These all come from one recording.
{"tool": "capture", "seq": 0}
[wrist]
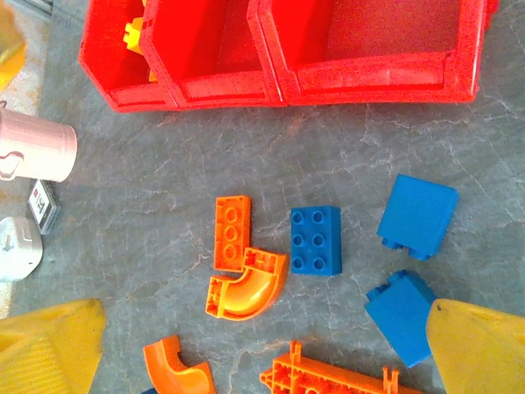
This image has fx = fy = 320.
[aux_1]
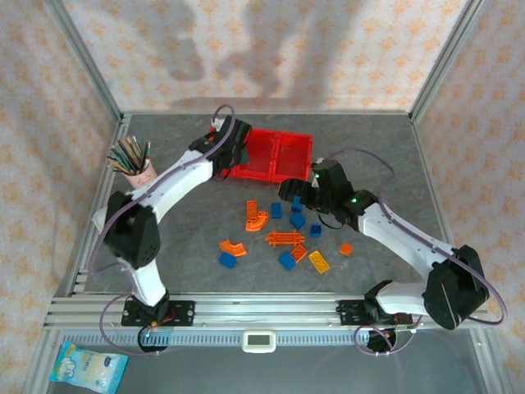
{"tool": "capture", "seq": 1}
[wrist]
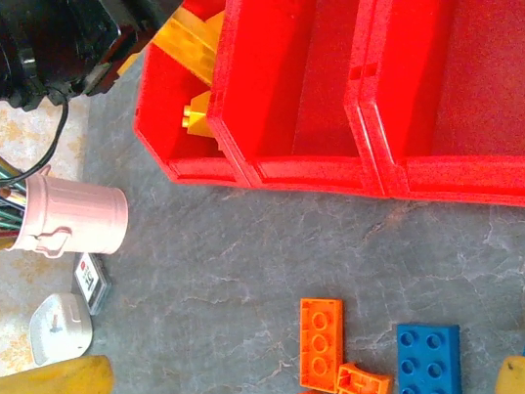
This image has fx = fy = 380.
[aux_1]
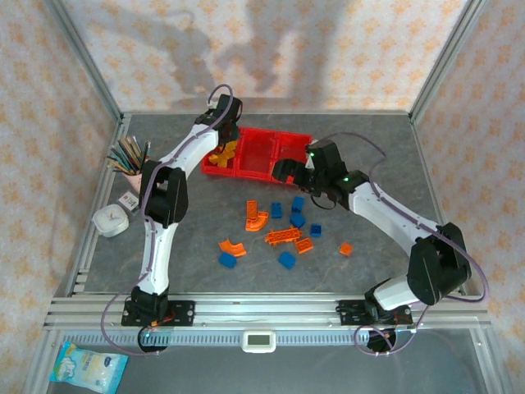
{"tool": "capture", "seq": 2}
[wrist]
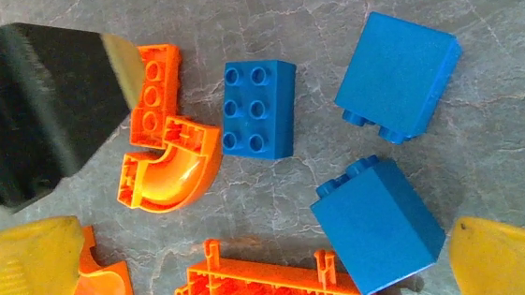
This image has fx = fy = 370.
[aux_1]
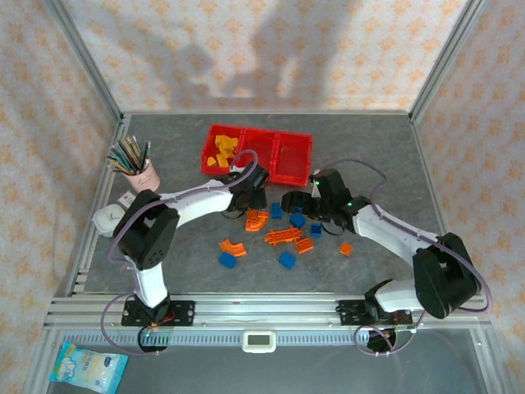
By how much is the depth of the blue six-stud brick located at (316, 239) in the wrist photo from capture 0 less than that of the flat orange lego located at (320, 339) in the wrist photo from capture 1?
5.4 cm
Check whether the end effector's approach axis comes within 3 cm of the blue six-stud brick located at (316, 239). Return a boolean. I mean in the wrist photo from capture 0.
false
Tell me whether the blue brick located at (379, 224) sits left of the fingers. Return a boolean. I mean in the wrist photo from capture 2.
false
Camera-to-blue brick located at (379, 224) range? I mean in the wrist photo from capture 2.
around 13.4 cm
